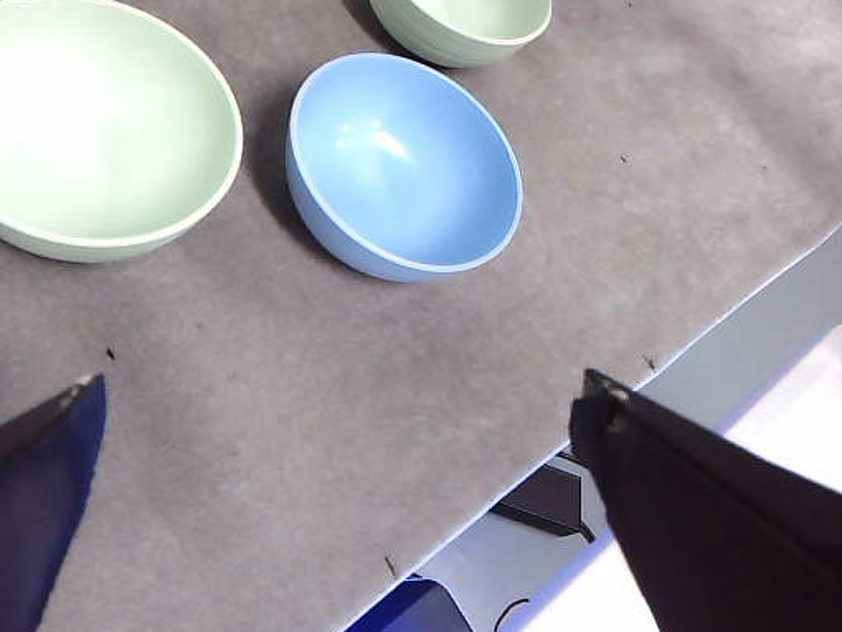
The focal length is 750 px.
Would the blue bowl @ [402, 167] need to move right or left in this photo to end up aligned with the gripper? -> Left
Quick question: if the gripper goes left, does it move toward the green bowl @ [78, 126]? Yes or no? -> Yes
